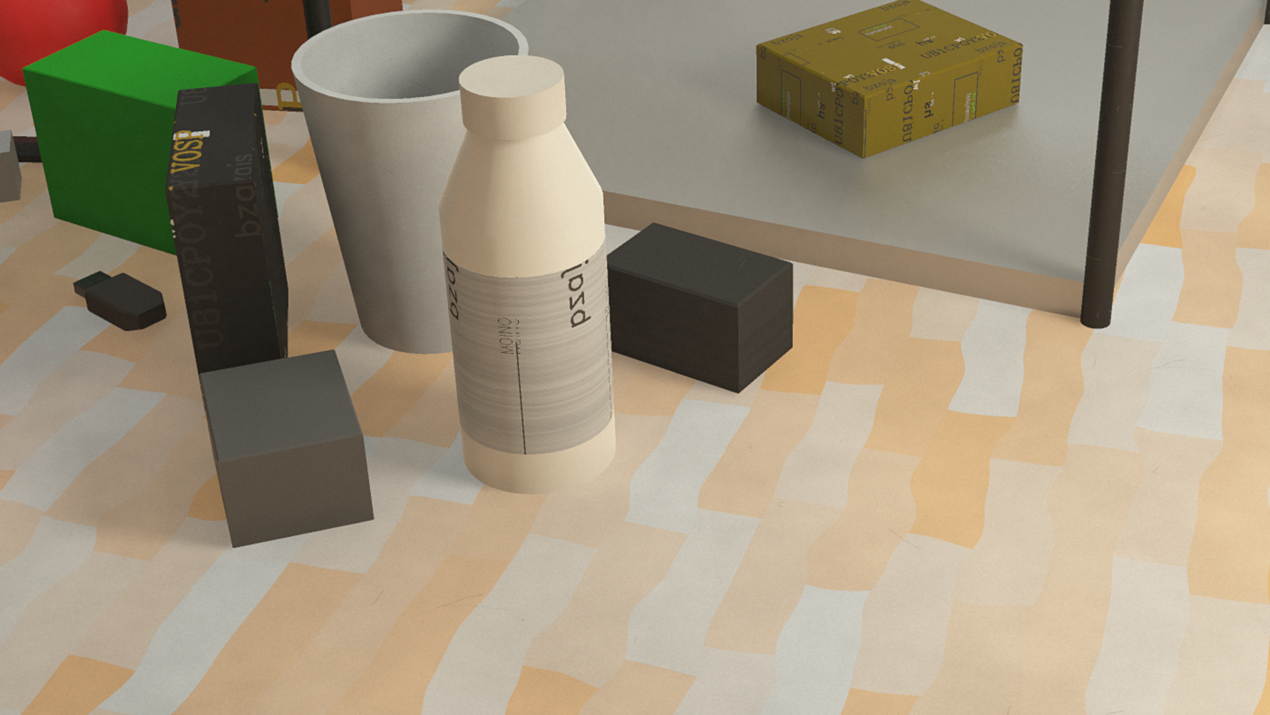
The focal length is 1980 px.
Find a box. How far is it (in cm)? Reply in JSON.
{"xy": [227, 228], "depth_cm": 62.4}
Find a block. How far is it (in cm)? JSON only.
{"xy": [699, 306], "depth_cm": 64.6}
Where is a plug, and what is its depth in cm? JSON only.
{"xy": [122, 300], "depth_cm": 70.5}
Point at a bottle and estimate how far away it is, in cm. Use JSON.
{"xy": [526, 285], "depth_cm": 57.2}
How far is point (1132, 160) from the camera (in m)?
0.760
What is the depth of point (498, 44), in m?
0.678
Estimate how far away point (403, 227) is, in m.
0.652
